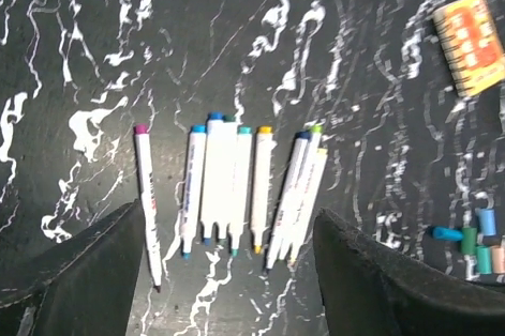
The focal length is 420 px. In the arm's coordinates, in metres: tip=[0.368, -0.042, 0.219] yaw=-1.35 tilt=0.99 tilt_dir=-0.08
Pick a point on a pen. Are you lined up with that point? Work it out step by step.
Pen: pixel (143, 140)
Spot straight below the gripper: (124, 196)
Error right in the picture ≈ 0.012 m
Error up in the picture ≈ 0.044 m
Picture right, in the arm's axes = (cos(yaw), sin(yaw)) = (cos(-1.35), sin(-1.35)) = (0.219, -0.976)
Picture up, in the arm's axes = (-sin(yaw), cos(yaw)) = (0.976, 0.219)
Move = error right * picture right + error up * picture up = 0.012 * (0.219, -0.976) + 0.044 * (0.976, 0.219) = (0.046, -0.002) m
Target = tip + move = (0.368, -0.042) + (0.046, -0.002) = (0.414, -0.044) m
Distance to move = sqrt(0.046^2 + (-0.002)^2) = 0.046 m
Lined up (within 0.02 m)? 0.046 >= 0.02, so no
